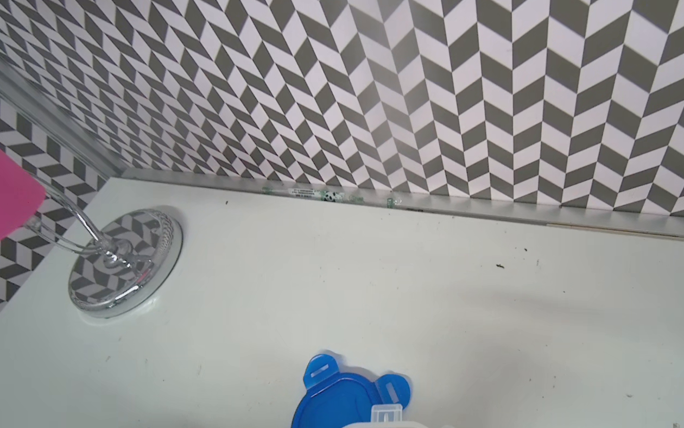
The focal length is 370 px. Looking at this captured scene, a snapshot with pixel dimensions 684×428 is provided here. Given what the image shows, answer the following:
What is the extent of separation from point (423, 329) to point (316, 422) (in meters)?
0.120

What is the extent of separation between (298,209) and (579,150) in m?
0.321

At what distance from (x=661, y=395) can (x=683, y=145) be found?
7.18 inches

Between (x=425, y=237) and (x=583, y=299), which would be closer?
(x=583, y=299)

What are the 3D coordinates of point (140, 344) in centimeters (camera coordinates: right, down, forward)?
(-22.2, 14.1, 44.1)

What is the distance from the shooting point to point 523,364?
271 millimetres

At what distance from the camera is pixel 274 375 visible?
0.352 m

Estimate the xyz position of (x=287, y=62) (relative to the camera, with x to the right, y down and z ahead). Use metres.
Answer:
(-0.045, -0.128, 0.375)

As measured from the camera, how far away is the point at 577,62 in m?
0.252

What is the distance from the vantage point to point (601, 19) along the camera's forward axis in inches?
8.99

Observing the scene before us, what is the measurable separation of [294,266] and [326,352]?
0.363ft

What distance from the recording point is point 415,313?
336 millimetres

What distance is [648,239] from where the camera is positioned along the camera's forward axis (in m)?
0.295

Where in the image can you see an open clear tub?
[399, 426]

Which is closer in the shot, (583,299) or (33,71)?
(583,299)

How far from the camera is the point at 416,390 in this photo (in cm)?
29.1

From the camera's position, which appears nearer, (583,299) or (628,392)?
(628,392)

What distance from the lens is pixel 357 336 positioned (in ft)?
1.126
